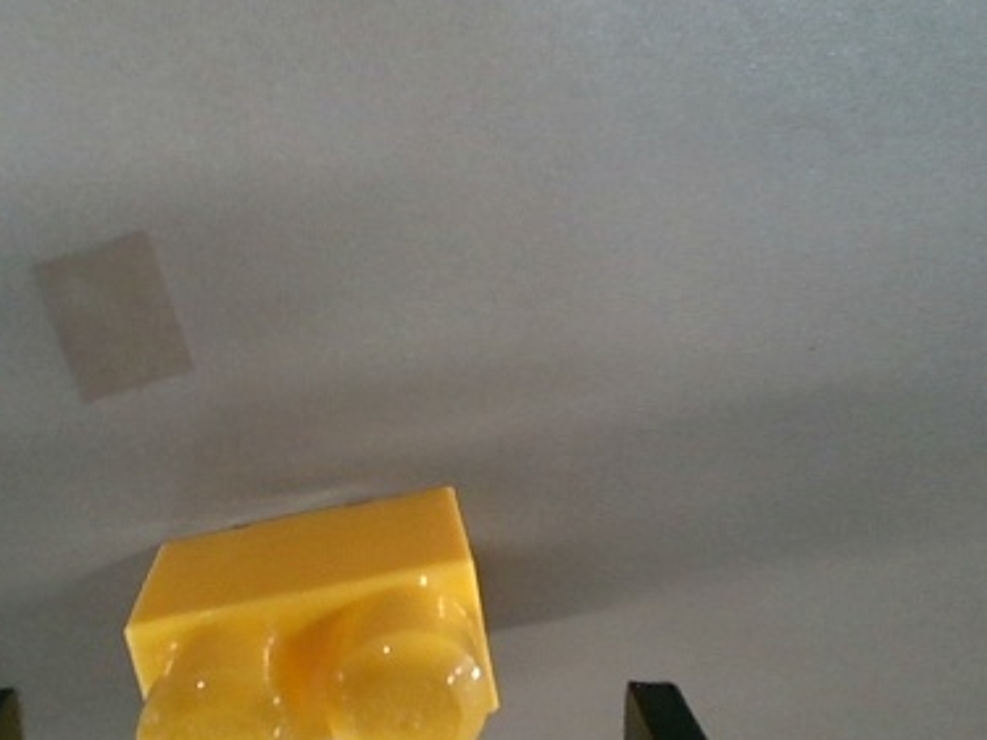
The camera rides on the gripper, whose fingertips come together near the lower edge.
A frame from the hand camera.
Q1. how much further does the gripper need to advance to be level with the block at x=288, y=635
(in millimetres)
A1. 24

